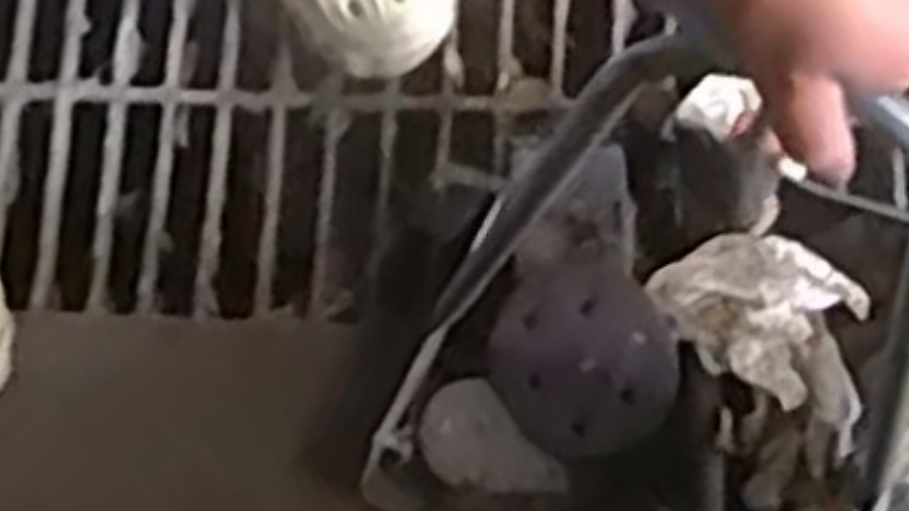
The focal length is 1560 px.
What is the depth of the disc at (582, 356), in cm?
95.6
